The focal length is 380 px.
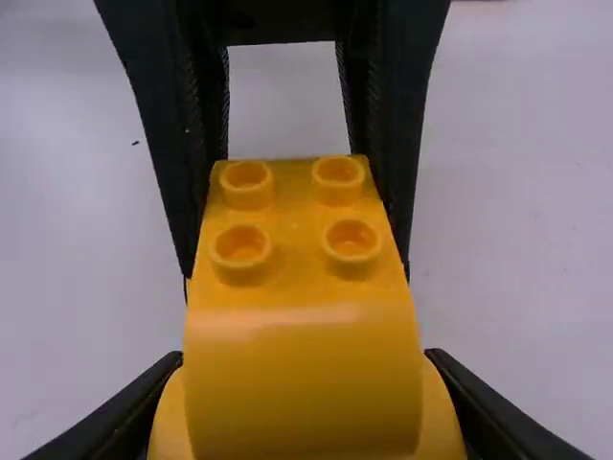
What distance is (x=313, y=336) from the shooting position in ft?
0.18

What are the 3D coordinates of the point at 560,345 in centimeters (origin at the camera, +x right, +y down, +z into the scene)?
(7.7, 3.4, 11.4)

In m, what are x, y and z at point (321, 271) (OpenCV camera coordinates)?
(0.002, 0.006, 0.063)

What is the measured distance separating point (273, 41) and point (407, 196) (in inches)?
2.85

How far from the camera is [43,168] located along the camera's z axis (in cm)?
17.2

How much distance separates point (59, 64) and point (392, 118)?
0.27 m

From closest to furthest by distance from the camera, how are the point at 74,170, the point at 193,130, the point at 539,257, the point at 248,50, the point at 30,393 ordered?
1. the point at 193,130
2. the point at 30,393
3. the point at 539,257
4. the point at 74,170
5. the point at 248,50

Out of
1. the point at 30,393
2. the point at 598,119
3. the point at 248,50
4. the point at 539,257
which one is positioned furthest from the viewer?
the point at 248,50

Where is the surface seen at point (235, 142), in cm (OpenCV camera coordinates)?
(-3.6, -4.6, 18.6)

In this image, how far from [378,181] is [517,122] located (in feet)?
0.55

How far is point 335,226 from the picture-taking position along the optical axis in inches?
2.68

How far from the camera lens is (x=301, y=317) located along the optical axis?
58 mm

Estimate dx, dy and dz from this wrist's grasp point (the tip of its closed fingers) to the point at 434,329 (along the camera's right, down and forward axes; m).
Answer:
(0.039, -0.005, 0.022)

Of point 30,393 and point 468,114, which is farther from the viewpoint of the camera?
point 468,114

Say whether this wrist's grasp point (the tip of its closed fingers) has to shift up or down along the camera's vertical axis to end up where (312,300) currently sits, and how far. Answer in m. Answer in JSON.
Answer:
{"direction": "up", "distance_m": 0.024}

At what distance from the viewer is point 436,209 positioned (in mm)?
154

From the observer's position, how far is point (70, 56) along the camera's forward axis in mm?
258

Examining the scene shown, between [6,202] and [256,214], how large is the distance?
0.14m

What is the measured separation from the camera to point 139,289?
126 mm

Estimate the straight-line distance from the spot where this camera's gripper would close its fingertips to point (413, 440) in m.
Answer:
0.04

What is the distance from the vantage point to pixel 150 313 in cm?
12.0

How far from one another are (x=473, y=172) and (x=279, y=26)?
0.11 metres

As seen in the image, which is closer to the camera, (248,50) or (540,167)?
(540,167)

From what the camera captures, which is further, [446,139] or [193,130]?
[446,139]

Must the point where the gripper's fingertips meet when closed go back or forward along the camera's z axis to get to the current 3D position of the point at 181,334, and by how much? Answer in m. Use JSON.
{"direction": "forward", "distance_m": 0.020}

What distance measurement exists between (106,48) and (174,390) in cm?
28.1

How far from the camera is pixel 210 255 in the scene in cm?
6.2
